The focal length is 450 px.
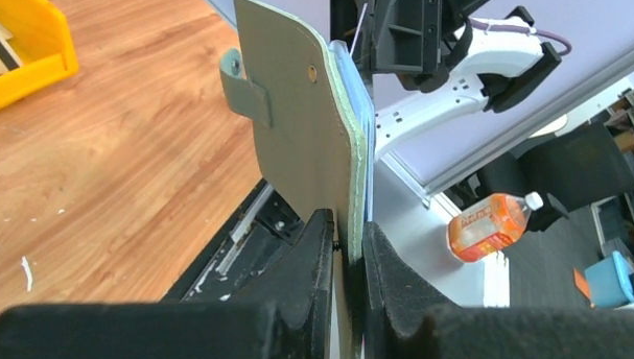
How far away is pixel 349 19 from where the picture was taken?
28.4 centimetres

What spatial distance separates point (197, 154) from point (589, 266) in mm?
4308

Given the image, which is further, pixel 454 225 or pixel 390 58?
pixel 454 225

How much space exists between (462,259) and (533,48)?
1.700ft

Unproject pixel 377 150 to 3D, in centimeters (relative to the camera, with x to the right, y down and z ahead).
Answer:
(8.4, -3.9, 61.0)

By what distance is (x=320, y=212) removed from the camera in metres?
0.139

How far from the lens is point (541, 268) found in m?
3.227

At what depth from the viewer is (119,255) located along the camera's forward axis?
0.500 m

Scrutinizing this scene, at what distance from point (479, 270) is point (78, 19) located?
867 mm

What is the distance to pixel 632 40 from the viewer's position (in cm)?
69.4

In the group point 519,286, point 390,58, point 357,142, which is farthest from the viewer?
point 519,286

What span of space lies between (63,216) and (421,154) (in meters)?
0.681

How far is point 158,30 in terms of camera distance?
71.4 centimetres

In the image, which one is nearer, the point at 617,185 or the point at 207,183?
the point at 207,183

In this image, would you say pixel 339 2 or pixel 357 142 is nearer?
pixel 357 142

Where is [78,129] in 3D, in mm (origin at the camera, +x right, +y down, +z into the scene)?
(-275, -58, 544)

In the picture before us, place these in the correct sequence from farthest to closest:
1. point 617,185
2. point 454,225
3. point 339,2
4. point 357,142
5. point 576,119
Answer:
point 576,119, point 617,185, point 454,225, point 339,2, point 357,142

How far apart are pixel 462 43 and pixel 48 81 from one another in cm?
44.4

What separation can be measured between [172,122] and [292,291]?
1.947 ft

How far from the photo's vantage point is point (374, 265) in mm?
99

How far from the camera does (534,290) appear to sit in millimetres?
2967

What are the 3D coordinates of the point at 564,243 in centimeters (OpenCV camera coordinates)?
(219.4, 57.1, 382.6)

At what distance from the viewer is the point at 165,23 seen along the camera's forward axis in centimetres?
73.3
